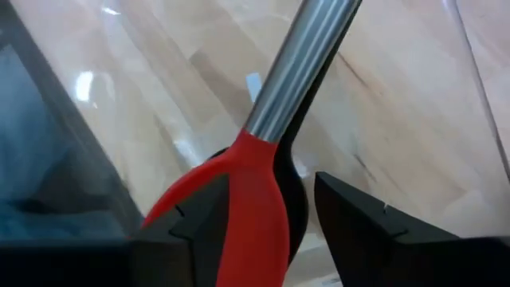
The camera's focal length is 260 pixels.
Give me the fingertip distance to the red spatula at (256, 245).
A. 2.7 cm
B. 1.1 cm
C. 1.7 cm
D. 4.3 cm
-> A
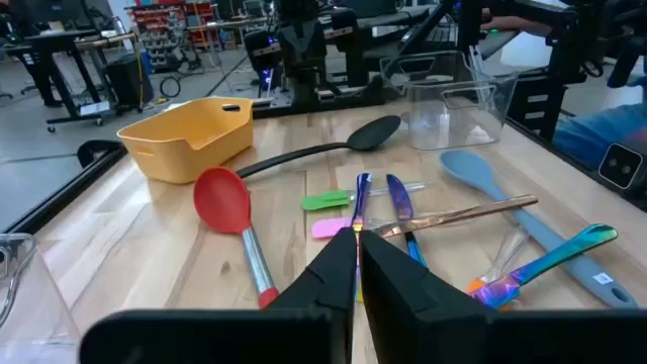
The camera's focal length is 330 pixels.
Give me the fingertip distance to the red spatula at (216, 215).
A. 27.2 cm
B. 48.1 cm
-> A
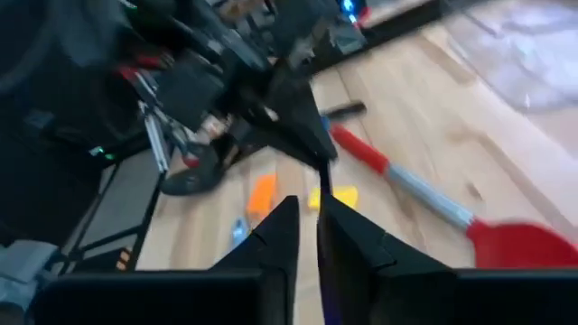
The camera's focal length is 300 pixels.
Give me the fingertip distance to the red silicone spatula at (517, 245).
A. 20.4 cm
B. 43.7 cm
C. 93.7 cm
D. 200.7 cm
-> A
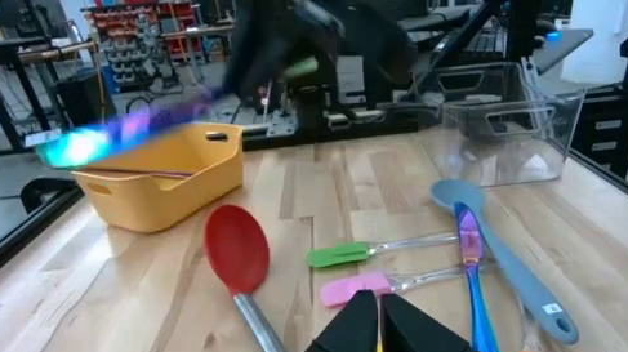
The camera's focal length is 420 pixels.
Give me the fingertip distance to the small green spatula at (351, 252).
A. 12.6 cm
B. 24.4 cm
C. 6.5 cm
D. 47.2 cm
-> B
